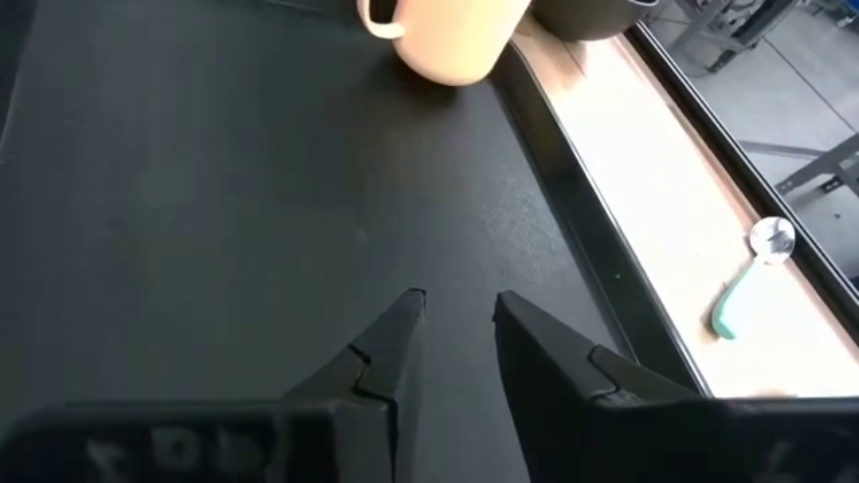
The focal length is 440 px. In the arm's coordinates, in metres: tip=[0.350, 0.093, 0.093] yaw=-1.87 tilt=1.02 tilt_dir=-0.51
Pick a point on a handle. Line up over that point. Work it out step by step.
Handle: pixel (385, 31)
Spot straight below the gripper: (375, 416)
Error right in the picture ≈ -0.021 m (measured parallel to the ground, though from here the point appears right of the landing spot)
Error up in the picture ≈ 0.226 m
Picture right, in the arm's axes = (cos(yaw), sin(yaw)) = (cos(-1.87), sin(-1.87)) = (-0.295, -0.956)
Picture up, in the arm's axes = (-sin(yaw), cos(yaw)) = (0.956, -0.295)
Move = error right × picture right + error up × picture up = -0.021 × (-0.295, -0.956) + 0.226 × (0.956, -0.295) = (0.222, -0.047) m
Target = tip + move = (0.350, 0.093) + (0.222, -0.047) = (0.572, 0.046) m
Length of the move = √(0.222² + (-0.047)²) = 0.227 m
Lined up to begin with (within 0.02 m)? 0.227 ≥ 0.02, so no
